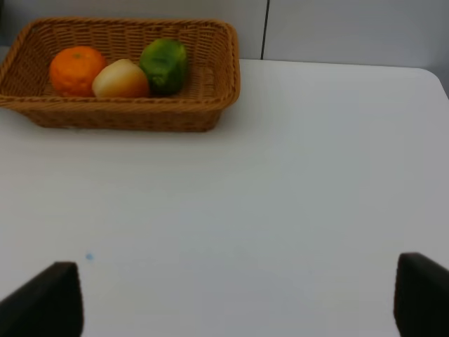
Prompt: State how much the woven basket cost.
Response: The photo can't show what the basket cost.

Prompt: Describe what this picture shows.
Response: A brown woven basket holding an orange, a pale yellowish fruit and a green fruit or vegetable sits at the back left of a mostly empty white table, with dark gripper fingers at the lower corners.

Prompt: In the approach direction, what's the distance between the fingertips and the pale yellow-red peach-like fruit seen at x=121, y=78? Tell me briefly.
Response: Roughly 42.5 centimeters ahead of the tips.

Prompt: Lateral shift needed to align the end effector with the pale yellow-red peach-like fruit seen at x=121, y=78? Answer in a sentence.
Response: My estimate is 12.8 centimeters left.

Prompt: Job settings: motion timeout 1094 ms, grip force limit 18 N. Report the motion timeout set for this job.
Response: The motion timeout is set to 1094 ms.

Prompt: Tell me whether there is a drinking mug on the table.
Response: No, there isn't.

